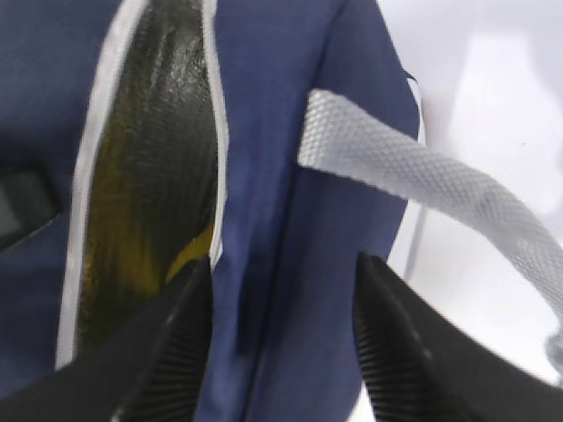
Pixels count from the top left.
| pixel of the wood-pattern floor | No wood-pattern floor in view |
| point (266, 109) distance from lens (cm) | 10.8 |
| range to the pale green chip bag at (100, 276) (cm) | Not in frame |
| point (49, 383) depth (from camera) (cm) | 6.8 |
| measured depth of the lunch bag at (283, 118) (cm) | 10.9 |
